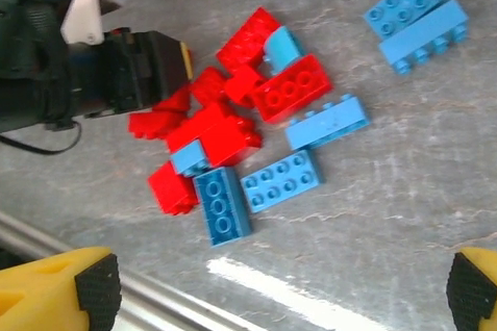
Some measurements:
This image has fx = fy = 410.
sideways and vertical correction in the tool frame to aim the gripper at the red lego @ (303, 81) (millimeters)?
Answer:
18mm right, 56mm down.
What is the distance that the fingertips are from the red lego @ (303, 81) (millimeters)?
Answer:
roughly 261mm
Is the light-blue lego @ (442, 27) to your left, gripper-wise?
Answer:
No.
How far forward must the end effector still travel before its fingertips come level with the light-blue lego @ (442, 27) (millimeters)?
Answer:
226mm forward.
